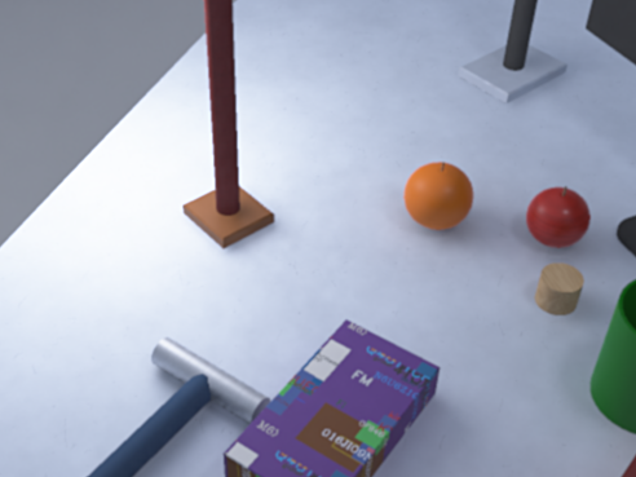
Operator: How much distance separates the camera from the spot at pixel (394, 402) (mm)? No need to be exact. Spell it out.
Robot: Seven hundred fifty-seven millimetres
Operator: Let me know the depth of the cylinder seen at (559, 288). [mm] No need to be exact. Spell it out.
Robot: Eight hundred sixty-seven millimetres
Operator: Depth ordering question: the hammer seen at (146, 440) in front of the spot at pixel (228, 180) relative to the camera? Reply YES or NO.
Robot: YES
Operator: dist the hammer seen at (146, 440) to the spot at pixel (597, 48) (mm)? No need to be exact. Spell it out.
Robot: Eight hundred twenty-one millimetres
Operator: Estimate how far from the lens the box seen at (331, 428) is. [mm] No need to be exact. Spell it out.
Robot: Seven hundred thirty-seven millimetres
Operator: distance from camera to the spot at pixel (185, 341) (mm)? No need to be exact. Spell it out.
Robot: Eight hundred forty-six millimetres
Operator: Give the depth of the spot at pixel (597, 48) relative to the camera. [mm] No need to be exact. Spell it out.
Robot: One thousand two hundred forty-five millimetres
